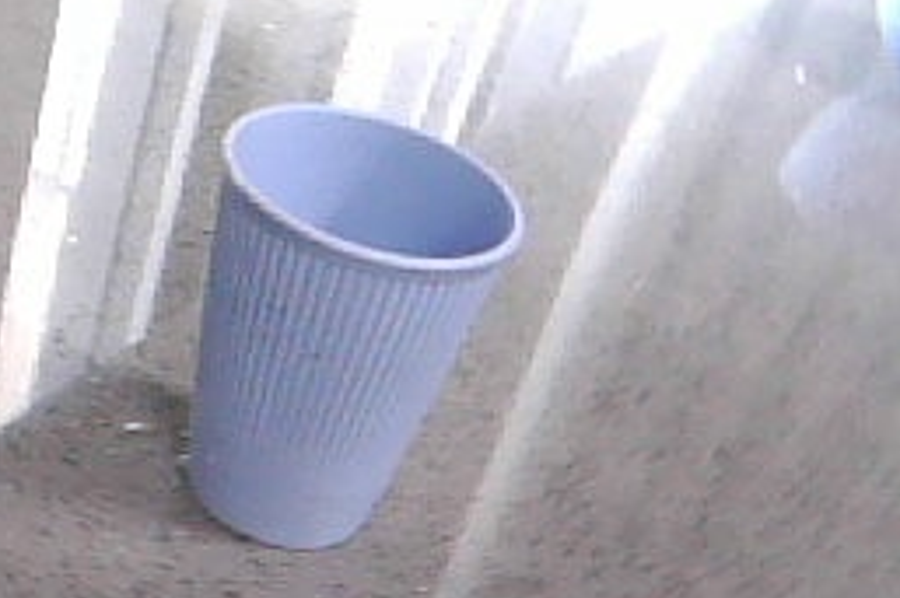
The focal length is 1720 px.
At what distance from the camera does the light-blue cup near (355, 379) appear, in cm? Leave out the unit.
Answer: 45.9
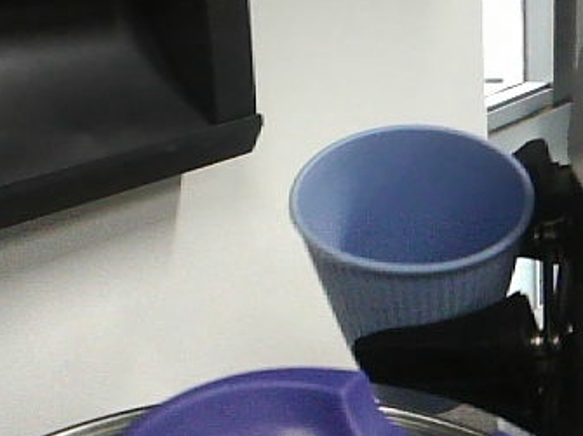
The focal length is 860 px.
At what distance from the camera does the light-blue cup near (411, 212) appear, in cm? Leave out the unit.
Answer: 36.8
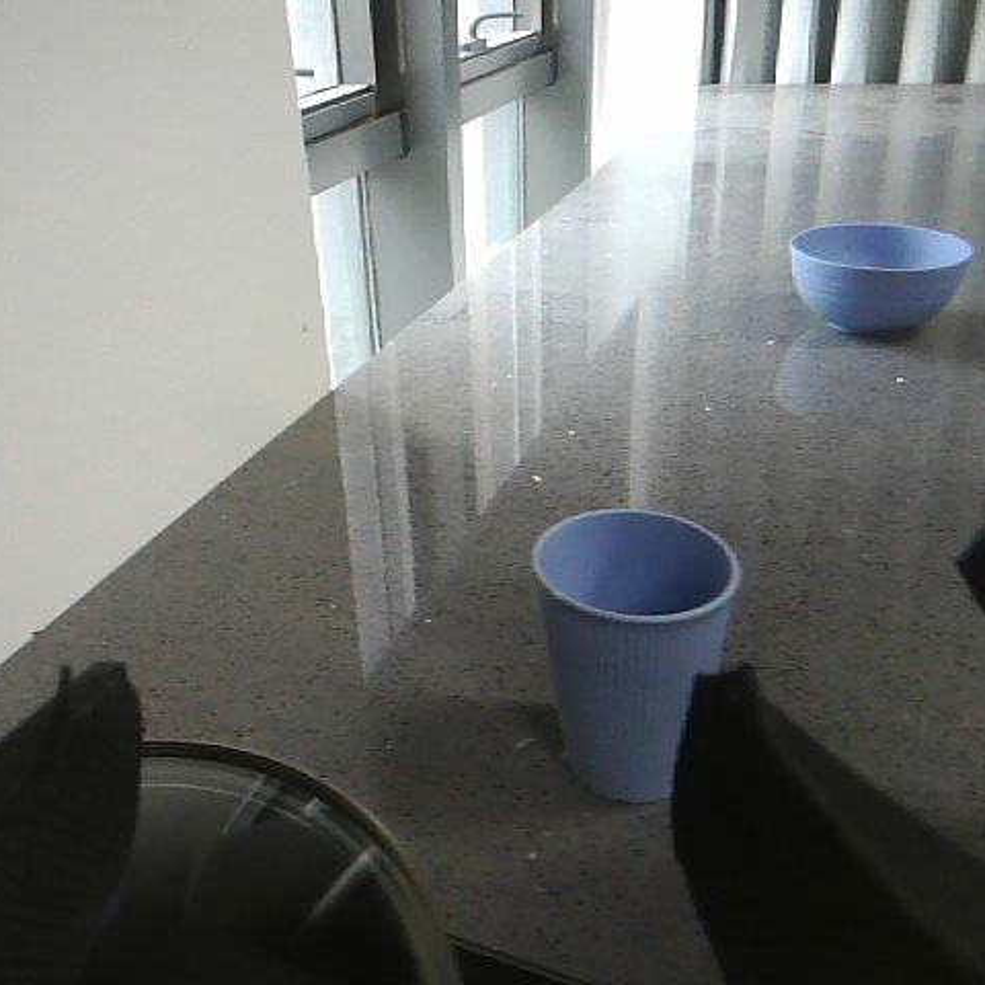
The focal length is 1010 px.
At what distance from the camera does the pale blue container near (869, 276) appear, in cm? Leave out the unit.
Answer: 87.4
